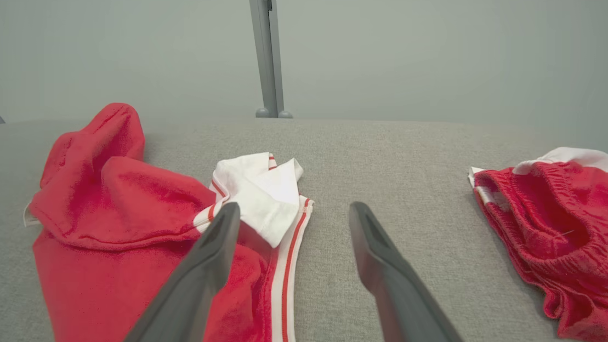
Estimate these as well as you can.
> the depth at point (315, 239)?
216 mm
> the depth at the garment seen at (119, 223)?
172 mm
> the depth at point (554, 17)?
536 mm
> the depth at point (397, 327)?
64 mm
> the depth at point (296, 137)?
364 mm
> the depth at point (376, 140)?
355 mm
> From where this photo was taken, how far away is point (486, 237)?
220 mm
